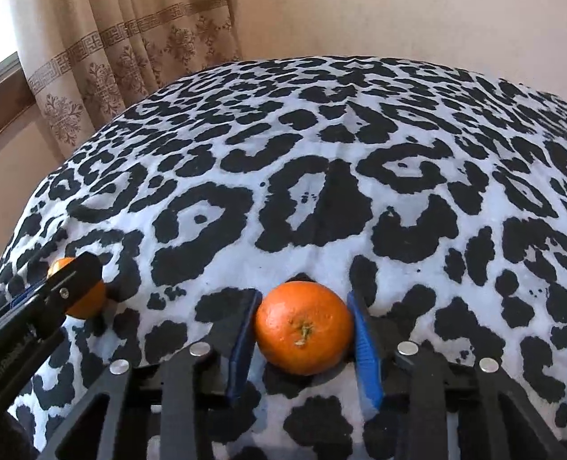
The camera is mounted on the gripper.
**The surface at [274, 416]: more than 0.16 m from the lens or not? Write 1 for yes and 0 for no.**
0

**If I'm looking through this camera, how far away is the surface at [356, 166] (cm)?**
17.5 cm

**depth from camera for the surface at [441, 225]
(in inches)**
5.5 in

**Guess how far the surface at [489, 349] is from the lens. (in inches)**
3.7 in

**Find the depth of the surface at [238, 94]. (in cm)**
29.4 cm

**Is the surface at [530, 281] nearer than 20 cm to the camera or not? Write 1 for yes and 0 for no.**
1

